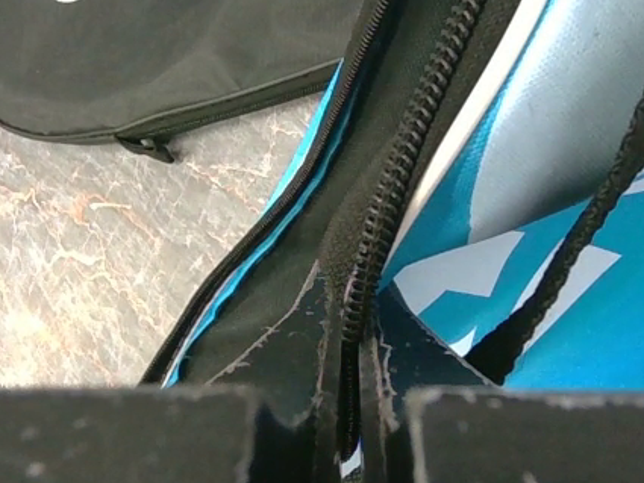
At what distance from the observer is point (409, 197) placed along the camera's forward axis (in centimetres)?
10.9

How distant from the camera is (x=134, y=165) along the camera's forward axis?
379 millimetres

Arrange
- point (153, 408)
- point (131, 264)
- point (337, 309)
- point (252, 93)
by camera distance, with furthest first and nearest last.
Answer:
point (131, 264) → point (252, 93) → point (337, 309) → point (153, 408)

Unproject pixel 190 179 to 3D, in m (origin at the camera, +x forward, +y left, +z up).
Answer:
(0.356, 0.070, 0.034)

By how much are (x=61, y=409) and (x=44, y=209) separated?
1.370 ft

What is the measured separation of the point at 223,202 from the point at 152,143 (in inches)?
2.24

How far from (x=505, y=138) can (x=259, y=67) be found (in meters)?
0.223

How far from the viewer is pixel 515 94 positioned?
0.101m

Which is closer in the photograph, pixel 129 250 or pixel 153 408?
pixel 153 408

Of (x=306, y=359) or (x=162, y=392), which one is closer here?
(x=162, y=392)

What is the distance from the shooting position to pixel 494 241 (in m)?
0.123

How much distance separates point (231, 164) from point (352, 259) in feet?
0.787

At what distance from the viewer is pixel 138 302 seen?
377 mm

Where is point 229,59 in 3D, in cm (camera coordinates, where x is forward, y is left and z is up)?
(31.7, 4.5, 8.9)

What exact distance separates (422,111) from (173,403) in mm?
78

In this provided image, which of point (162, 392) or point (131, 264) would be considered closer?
point (162, 392)

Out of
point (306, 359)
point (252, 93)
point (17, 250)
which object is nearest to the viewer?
point (306, 359)

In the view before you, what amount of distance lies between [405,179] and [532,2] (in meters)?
0.034

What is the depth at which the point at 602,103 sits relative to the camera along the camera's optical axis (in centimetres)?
10.3

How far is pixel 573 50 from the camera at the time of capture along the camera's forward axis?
0.098 meters

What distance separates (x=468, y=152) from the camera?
0.107 metres

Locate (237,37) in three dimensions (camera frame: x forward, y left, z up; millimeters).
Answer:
(314, 41, 99)

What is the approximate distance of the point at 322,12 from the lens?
29.4 cm
